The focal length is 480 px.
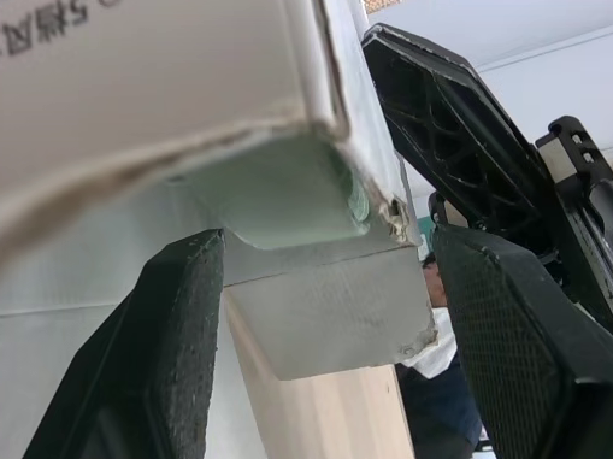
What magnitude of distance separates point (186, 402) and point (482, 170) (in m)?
0.101

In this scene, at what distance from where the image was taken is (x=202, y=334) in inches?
3.19

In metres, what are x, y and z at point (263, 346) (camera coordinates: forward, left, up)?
(0.201, 0.018, -0.048)

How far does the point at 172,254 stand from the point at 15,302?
0.126 feet

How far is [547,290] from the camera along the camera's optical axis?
68mm

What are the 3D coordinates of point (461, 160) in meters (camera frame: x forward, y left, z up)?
(0.135, -0.045, 0.020)

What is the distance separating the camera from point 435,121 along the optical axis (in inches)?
5.05

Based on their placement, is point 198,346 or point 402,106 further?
point 402,106

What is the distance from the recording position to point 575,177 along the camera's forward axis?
0.434ft

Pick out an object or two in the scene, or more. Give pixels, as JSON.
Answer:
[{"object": "pale green fan", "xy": [286, 196]}]

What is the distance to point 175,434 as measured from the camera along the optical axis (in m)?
0.066

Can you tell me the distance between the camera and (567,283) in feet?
0.461

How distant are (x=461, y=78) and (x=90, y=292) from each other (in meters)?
0.106

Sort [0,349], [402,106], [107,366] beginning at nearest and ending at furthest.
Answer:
[107,366]
[0,349]
[402,106]

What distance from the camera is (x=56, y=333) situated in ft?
0.339

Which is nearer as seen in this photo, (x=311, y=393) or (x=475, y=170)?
(x=475, y=170)

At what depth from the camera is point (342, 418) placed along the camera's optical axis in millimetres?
318

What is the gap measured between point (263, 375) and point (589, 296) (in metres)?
0.131
